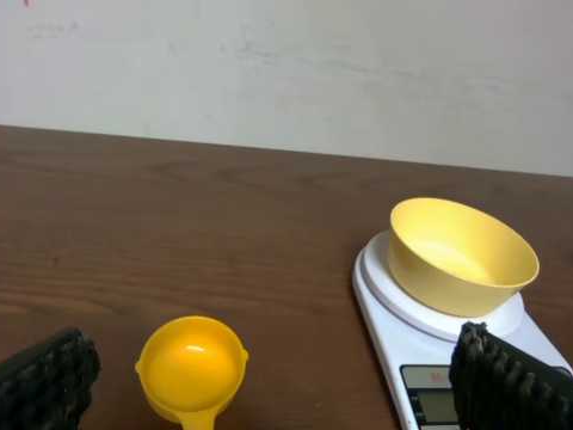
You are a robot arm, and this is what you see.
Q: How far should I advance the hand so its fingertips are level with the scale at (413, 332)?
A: Roughly 15.7 centimetres ahead of the tips.
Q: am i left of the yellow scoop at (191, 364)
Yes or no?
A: No
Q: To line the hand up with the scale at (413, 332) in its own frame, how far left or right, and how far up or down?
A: Aligning the claw with the scale at (413, 332) in gripper coordinates takes 10.5 centimetres to the right and 14.0 centimetres down.
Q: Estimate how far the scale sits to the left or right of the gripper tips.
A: Something like 10.5 centimetres to the right.
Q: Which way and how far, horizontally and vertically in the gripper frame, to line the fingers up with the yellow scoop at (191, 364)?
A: Go 5.7 centimetres to the left and 13.1 centimetres down.
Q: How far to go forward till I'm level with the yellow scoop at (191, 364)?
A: Still 11.8 centimetres.
